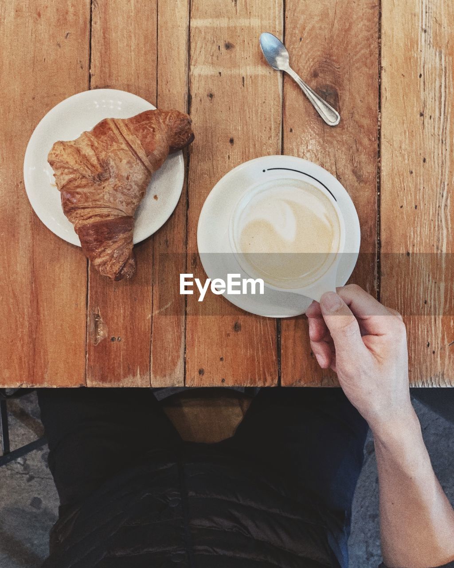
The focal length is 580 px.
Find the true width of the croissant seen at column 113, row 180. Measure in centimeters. The true width of the croissant seen at column 113, row 180 is 9.4 cm.
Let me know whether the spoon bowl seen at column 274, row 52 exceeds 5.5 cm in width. No
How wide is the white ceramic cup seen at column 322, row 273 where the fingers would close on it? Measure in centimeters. A grasp on the white ceramic cup seen at column 322, row 273 requires a jaw opening of about 10.2 cm.
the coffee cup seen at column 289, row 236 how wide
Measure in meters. From the image, the width of the coffee cup seen at column 289, row 236 is estimated at 0.104 m.
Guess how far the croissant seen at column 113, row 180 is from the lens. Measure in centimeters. The croissant seen at column 113, row 180 lies at roughly 52.9 cm from the camera.
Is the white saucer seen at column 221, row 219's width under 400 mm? Yes
